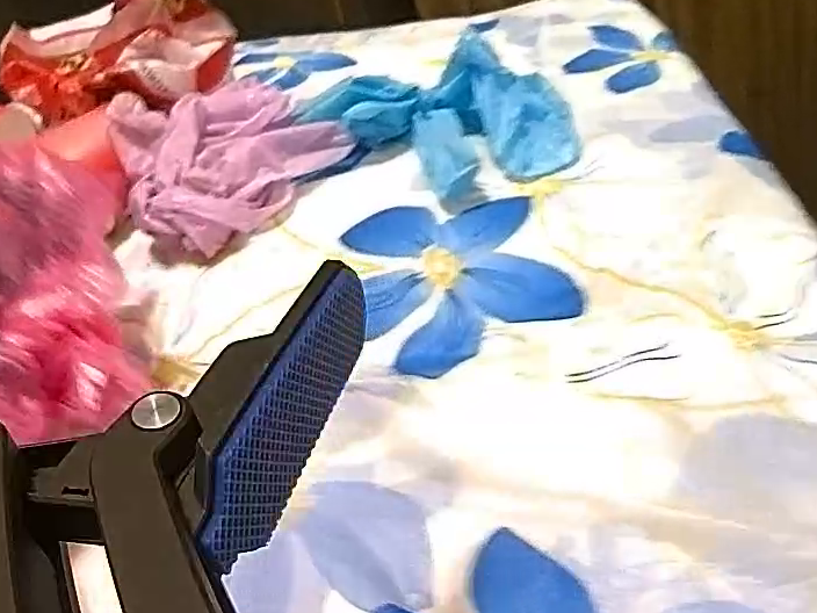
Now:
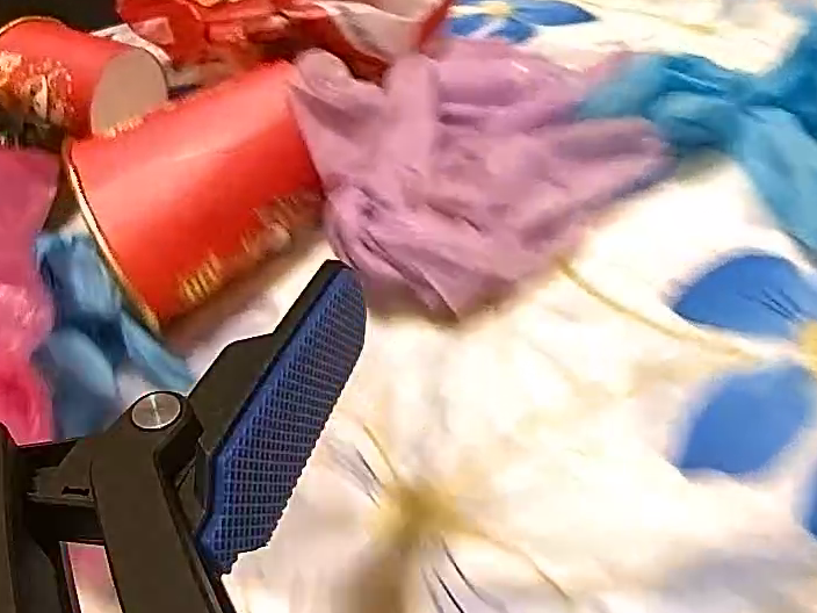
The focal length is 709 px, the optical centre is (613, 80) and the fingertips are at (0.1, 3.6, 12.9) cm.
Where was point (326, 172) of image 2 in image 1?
[131, 172]
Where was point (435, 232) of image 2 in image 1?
[191, 201]
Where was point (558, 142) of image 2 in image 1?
[271, 139]
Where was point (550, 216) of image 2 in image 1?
[266, 188]
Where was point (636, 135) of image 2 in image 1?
[328, 132]
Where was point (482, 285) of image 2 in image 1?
[225, 236]
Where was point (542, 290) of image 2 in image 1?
[262, 237]
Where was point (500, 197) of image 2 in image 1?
[234, 178]
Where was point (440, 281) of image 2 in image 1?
[196, 234]
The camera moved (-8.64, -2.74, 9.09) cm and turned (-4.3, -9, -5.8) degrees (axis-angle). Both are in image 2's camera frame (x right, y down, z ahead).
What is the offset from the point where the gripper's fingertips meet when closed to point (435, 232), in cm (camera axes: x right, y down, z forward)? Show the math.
Same point in image 1: (191, 201)
Lens distortion: large, but it has little effect on this depth
With the camera's turn undone = (191, 201) rotated by (4.3, 9, 5.8) degrees = (326, 106)
Parallax in y = 106 - 232 = -126 px
Pixels from centre = 106 - 80 = 26 px
Depth = (focal length · move down - pixels from centre · move ahead) / parallax = (709 · (-2.74) - 26 · 9.09) / (-126) = (-1942.66 - 236.34) / (-126) = -2179 / (-126) = 17.3 cm
Right of the camera ≈ -4.5 cm
Down from the camera ≈ 3.9 cm
Offset = (right, down, depth) - fingertips = (-4.5, 3.9, 17.3) - (0.1, 3.6, 12.9) = (-4.6, 0.3, 4.4) cm
Would closing now pinch that exact spot? no
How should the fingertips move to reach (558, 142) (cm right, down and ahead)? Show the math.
Same point in image 1: (271, 139)
Lens distortion: too large to triangulate
Depth by eye ≈ 21.1 cm
Right of the camera = (x - centre x) · depth / focal length = (558 - 613) · 21.1 / 709 = -1.6 cm
Down from the camera = (y - centre y) · depth / focal length = (142 - 80) · 21.1 / 709 = 1.8 cm
Offset = (right, down, depth) - fingertips = (-1.6, 1.8, 21.1) - (0.1, 3.6, 12.9) = (-1.7, -1.8, 8.2) cm
Would closing now pinch that exact spot? no
